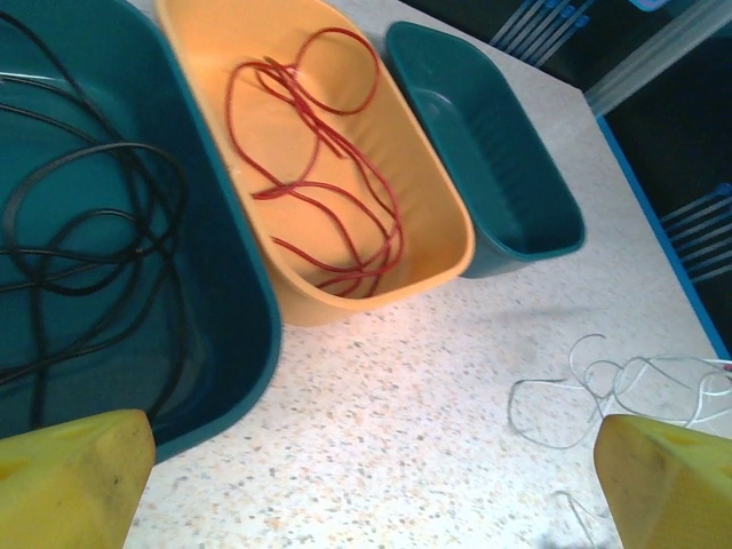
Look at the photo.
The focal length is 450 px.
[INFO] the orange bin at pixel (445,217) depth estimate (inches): 12.8
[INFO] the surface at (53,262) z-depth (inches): 8.7
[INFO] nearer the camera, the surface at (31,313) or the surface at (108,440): surface at (108,440)
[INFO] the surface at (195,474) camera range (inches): 8.5
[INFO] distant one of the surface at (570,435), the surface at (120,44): surface at (570,435)
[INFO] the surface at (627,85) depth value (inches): 30.1
